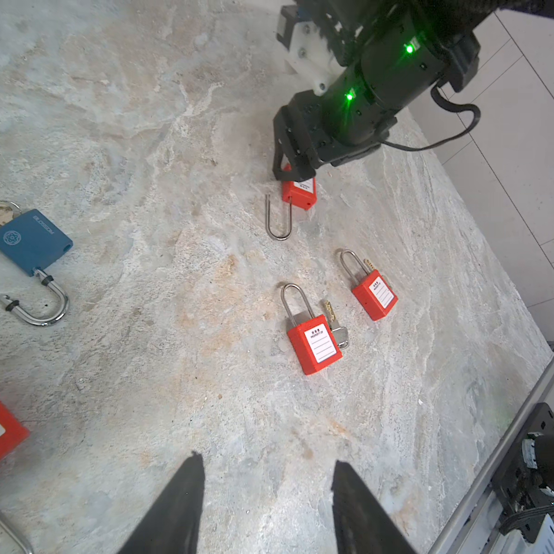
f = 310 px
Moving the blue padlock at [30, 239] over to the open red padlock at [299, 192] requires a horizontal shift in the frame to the right.
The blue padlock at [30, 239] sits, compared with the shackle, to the left in the photo.
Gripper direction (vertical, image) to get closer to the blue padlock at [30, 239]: up.
